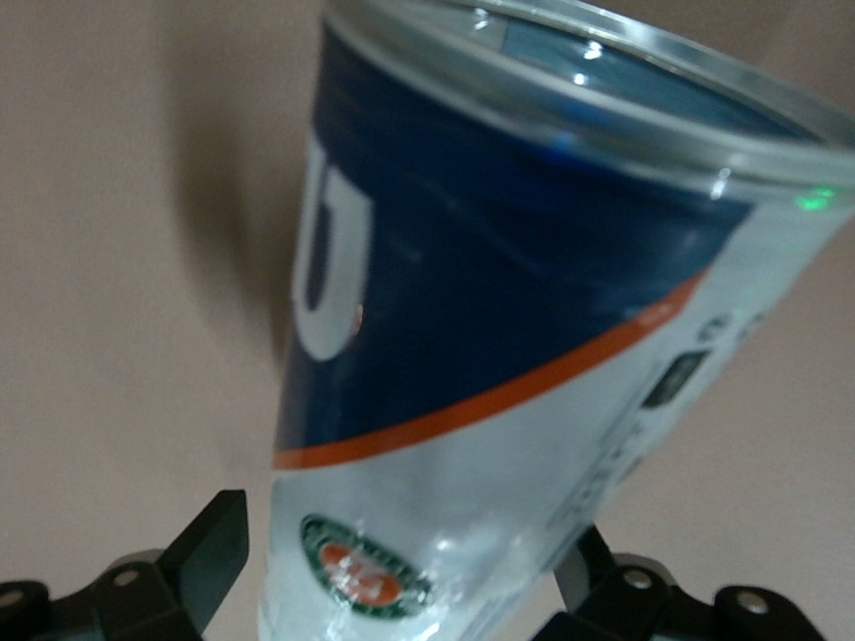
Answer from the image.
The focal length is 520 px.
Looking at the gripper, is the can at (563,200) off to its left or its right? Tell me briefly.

Right for the can.

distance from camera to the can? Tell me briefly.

10.1 cm or so.

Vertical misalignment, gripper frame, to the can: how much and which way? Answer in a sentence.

Moving 9.2 cm up aligns it.

